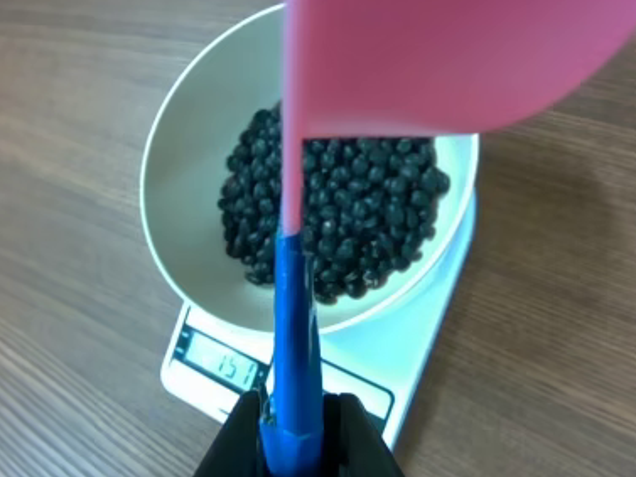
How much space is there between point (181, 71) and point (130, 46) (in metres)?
0.065

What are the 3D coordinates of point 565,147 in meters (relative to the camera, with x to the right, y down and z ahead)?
(0.139, -0.051, 0.308)

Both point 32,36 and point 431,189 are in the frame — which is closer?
point 431,189

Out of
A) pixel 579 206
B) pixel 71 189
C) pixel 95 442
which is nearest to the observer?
pixel 579 206

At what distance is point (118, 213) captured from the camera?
1.355 ft

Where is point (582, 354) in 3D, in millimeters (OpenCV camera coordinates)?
(135, 59, 284)

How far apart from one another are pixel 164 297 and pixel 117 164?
0.393 ft

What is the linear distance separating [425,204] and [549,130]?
3.79 inches

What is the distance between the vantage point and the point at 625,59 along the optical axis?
307 millimetres

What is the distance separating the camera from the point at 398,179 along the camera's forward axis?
27.9 cm

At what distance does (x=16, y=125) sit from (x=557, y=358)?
469mm

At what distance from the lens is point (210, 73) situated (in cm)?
29.2

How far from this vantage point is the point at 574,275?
0.293 metres

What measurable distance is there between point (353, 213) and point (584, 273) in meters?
0.127

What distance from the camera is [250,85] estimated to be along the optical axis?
0.309 metres

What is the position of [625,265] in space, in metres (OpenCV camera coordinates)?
(0.159, 0.014, 0.286)

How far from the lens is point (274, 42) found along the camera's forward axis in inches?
11.48

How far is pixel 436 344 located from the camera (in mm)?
310

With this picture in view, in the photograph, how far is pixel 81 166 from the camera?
439 millimetres

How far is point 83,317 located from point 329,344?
0.204 metres

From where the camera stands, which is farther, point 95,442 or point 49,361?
point 49,361

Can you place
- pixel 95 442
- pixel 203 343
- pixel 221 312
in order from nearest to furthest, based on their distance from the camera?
pixel 221 312
pixel 203 343
pixel 95 442

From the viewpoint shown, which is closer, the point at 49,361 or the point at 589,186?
the point at 589,186
